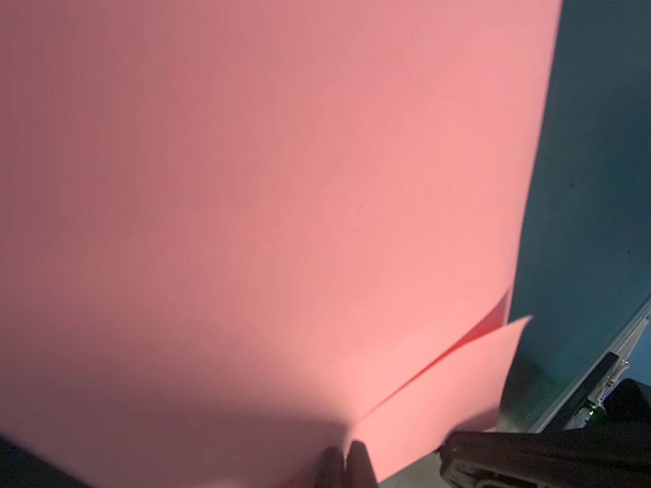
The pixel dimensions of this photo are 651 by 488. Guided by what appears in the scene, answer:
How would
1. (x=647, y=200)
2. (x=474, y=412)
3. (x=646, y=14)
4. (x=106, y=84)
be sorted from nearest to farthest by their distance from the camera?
(x=106, y=84), (x=646, y=14), (x=474, y=412), (x=647, y=200)

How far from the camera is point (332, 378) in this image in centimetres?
8.2

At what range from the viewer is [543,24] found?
63 mm

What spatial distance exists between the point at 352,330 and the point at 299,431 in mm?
24

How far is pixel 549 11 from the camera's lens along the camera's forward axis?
6.3 centimetres

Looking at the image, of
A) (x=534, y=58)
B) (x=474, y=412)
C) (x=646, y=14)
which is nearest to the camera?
(x=534, y=58)

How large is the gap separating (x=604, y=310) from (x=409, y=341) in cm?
26.1

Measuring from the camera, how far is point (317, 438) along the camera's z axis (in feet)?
0.29

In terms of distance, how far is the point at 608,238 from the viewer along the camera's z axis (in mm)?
187

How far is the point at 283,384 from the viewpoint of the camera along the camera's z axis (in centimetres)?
7.2

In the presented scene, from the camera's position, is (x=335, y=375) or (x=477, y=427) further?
(x=477, y=427)

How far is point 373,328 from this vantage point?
82 millimetres

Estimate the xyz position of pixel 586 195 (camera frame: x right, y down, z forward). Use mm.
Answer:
(97, -17, 137)

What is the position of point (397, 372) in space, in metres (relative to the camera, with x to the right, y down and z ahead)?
(0.019, 0.031, 0.099)

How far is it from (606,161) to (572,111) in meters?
0.06

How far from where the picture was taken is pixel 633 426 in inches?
6.05

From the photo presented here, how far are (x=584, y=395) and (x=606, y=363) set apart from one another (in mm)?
58

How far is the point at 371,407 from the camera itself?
100 mm

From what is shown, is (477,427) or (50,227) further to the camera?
(477,427)

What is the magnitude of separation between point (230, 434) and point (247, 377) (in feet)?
0.04

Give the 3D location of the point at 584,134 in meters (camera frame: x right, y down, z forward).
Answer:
(0.077, -0.030, 0.108)

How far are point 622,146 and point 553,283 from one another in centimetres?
5.7

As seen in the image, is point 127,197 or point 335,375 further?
point 335,375
